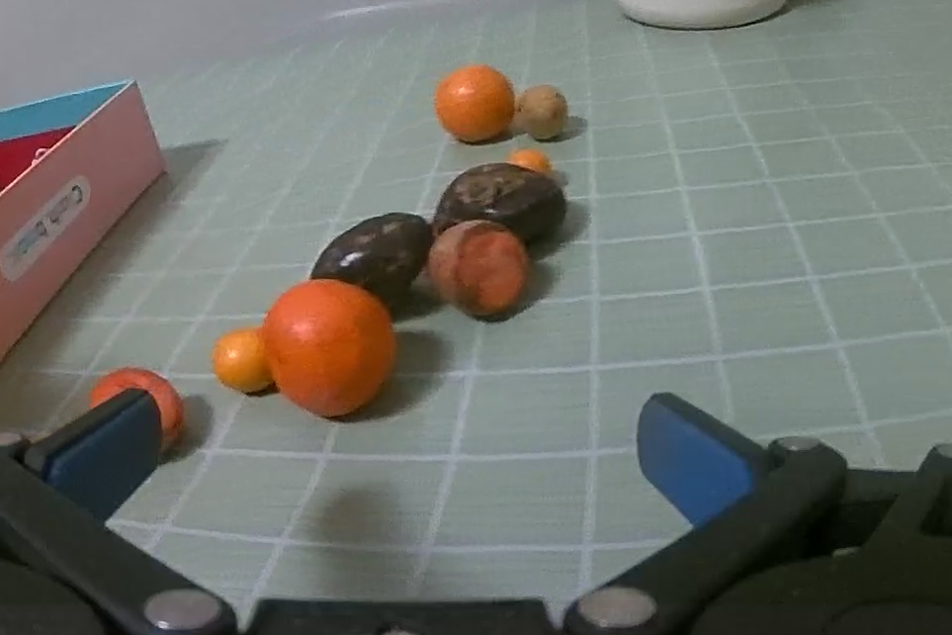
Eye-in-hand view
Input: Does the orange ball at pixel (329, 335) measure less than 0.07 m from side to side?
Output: yes
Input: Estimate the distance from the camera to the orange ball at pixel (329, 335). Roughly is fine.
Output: 0.20 m
